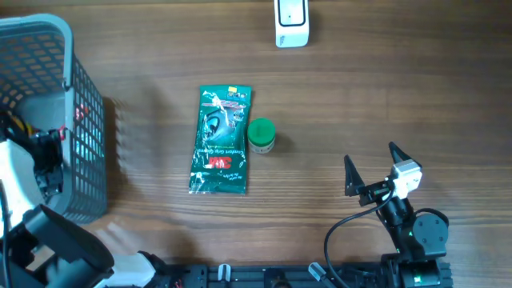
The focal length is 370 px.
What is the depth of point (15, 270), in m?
0.41
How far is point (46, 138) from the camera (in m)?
0.73
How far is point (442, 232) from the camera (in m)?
0.58
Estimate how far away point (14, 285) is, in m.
0.41
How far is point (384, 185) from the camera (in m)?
0.68
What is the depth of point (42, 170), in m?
0.69
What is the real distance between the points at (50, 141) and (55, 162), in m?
0.04
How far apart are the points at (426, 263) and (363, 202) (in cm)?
14.9
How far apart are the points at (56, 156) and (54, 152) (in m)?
0.009
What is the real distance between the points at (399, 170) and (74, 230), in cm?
59.6
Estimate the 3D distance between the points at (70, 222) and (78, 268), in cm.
5.7
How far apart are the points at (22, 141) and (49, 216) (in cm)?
21.7
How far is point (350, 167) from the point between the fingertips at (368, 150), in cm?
6.5
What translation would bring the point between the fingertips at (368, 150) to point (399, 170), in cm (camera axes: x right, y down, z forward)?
6.5, 4.2, 0.4
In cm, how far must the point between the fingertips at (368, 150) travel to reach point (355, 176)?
8.0
